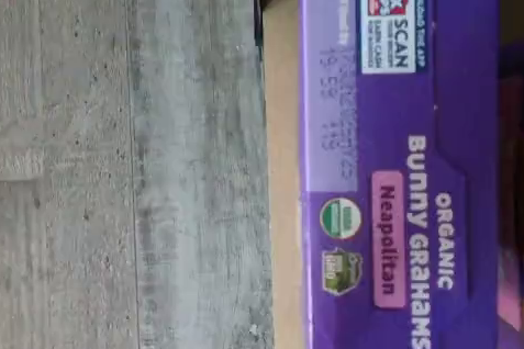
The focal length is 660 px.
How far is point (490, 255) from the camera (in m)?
0.15
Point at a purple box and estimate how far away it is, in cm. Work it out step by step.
Location: (399, 27)
Opposite edges: (301, 167), (497, 167)
Apparent span = 497 - 301 = 196 px
Actual span ≈ 4.5 cm
Distance = focal length * actual span / apparent span = 660 * 4.5 / 196 = 15.2 cm
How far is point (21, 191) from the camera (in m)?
0.43
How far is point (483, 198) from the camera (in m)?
0.15
